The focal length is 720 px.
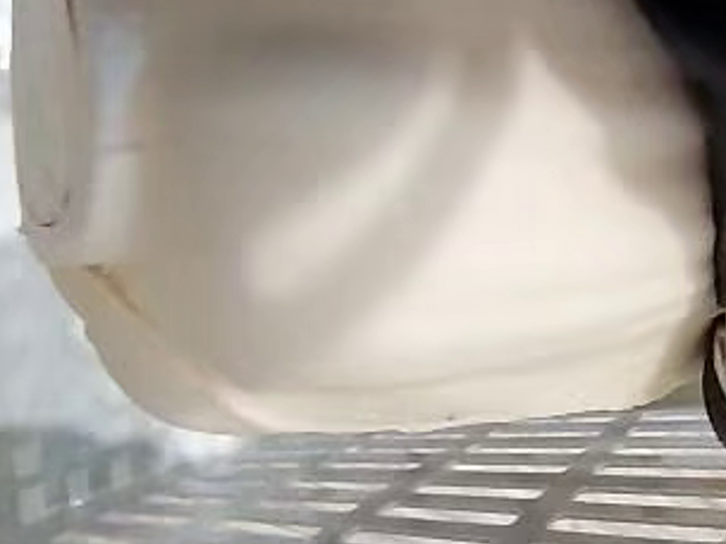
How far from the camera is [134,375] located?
88 mm

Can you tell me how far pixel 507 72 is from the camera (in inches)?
2.63

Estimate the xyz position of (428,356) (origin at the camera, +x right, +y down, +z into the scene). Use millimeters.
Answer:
(7, 9, 77)

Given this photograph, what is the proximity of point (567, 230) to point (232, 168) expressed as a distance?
0.113ft

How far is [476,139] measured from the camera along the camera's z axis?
6.9 centimetres

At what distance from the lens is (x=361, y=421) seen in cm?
8.7

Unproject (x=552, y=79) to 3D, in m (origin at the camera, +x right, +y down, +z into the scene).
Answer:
(0.019, -0.019, 0.068)

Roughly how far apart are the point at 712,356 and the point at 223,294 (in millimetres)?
59

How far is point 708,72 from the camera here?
6.1 centimetres

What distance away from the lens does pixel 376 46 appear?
66mm

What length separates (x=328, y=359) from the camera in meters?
0.077

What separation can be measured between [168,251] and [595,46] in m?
0.048

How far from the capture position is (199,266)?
7.5cm

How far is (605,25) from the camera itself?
0.066 m

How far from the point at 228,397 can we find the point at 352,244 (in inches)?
0.97

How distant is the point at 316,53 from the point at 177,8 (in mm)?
15

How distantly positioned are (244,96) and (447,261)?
0.026 metres

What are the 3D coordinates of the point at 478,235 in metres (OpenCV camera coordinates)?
(0.012, -0.004, 0.072)
